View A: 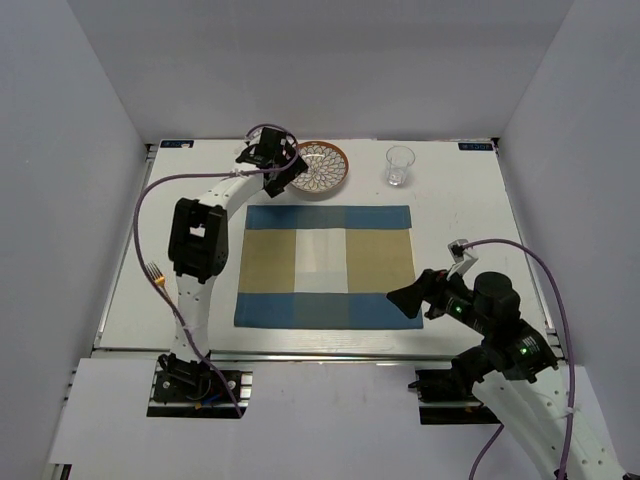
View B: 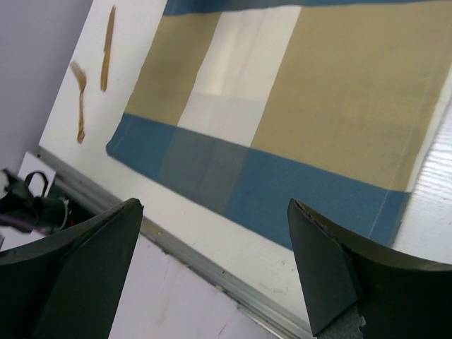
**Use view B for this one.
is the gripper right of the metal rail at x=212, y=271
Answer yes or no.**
yes

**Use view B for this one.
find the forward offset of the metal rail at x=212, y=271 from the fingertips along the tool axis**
approximately 4.5 cm

